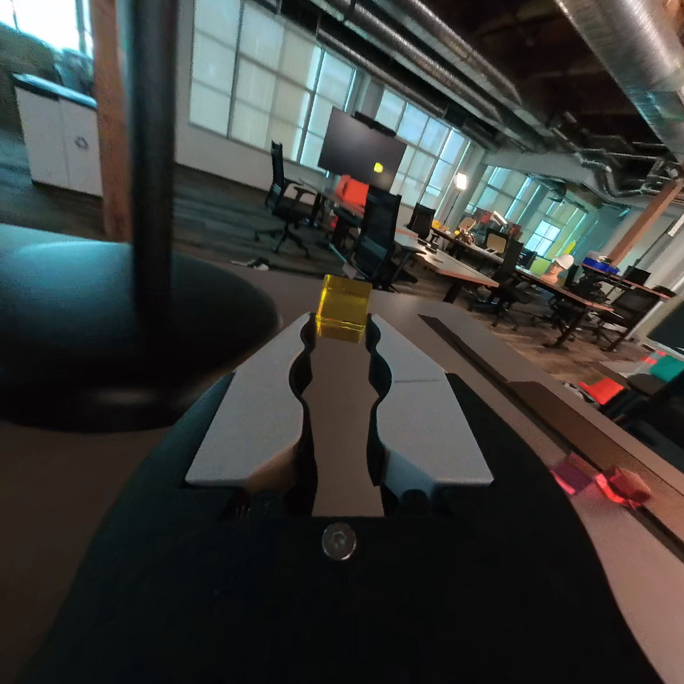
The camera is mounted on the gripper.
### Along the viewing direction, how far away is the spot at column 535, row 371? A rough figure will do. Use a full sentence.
In this image, the depth of the spot at column 535, row 371 is roughly 49 cm.

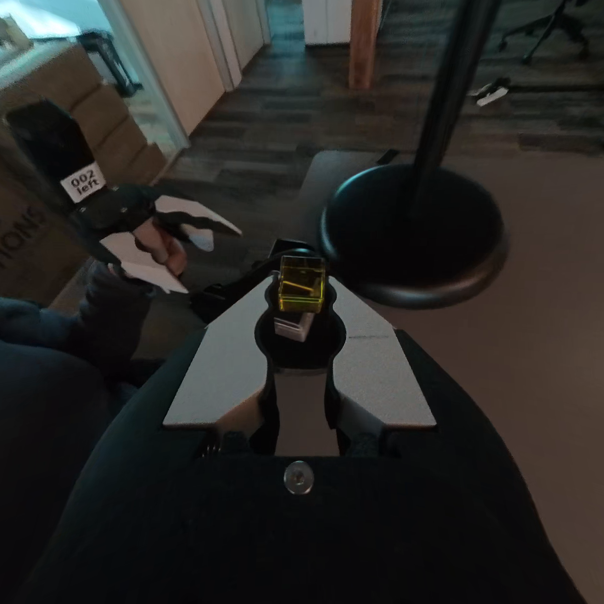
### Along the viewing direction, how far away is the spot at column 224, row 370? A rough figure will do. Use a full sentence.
In this image, the depth of the spot at column 224, row 370 is roughly 8 cm.

